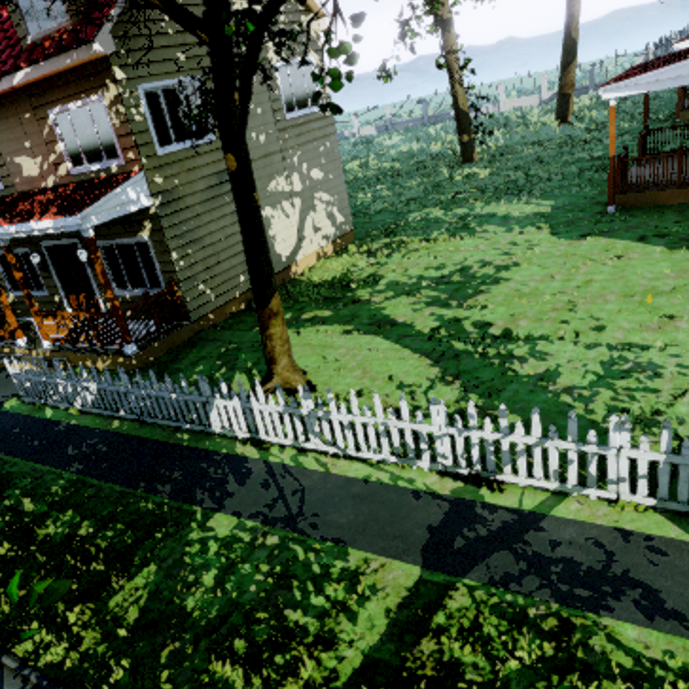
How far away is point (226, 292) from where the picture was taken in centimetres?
1558

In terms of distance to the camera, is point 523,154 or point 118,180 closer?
point 118,180

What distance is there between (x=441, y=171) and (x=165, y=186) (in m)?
18.7

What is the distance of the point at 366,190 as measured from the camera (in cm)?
2938

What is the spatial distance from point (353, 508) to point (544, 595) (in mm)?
2547

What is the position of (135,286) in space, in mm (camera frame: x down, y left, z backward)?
(-1401, 5313, -15148)

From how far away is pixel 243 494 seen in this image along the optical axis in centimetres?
819

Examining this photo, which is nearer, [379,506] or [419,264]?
[379,506]

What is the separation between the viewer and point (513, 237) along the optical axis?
1727 cm

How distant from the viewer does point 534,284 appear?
13497 millimetres

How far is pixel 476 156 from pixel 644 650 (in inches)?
1110

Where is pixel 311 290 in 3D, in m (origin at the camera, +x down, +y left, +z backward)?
(-1.33, 0.92, -15.87)

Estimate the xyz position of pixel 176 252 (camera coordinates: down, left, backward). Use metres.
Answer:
(-2.08, 3.94, -14.13)

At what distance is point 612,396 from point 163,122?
428 inches

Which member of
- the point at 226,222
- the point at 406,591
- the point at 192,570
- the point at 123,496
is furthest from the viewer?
the point at 226,222

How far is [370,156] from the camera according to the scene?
41705 mm

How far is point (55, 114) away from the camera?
13965mm

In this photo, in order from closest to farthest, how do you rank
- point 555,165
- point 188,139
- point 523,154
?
1. point 188,139
2. point 555,165
3. point 523,154

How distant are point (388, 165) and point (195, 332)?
81.5 ft

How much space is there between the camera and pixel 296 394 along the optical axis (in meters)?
10.7

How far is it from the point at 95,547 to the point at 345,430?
12.3 ft

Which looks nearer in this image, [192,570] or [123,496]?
[192,570]

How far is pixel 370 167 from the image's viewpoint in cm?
3707
